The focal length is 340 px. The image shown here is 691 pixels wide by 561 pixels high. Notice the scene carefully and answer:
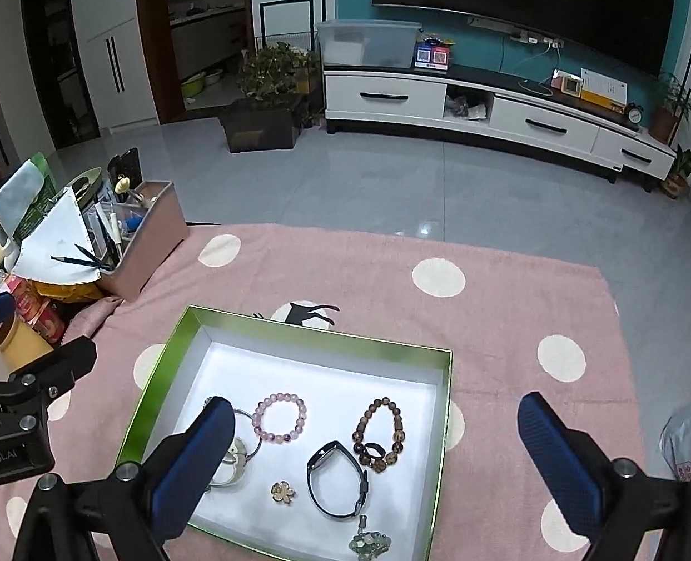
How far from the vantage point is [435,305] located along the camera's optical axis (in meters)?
0.420

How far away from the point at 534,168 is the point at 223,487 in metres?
1.844

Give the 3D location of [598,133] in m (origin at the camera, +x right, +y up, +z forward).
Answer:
(1.285, 0.801, 1.296)

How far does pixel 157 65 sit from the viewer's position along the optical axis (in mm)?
1873

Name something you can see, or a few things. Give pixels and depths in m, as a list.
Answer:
- green box [442,440]: 0.238 m

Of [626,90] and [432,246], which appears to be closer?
[432,246]

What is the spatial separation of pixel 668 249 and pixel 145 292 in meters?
2.012

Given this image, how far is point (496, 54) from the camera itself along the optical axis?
1438mm

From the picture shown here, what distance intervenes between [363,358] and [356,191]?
1138mm

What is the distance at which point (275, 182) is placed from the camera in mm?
1451

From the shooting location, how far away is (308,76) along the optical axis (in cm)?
162.0

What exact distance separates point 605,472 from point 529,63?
2.069 metres

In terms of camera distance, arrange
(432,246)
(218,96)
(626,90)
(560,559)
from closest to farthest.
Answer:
(560,559) → (432,246) → (626,90) → (218,96)

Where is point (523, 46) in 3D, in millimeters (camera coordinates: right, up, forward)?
(916, 1294, 1345)

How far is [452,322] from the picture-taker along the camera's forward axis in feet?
1.311

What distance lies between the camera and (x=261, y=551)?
186mm

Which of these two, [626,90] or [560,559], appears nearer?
[560,559]

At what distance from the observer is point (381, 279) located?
45.2cm
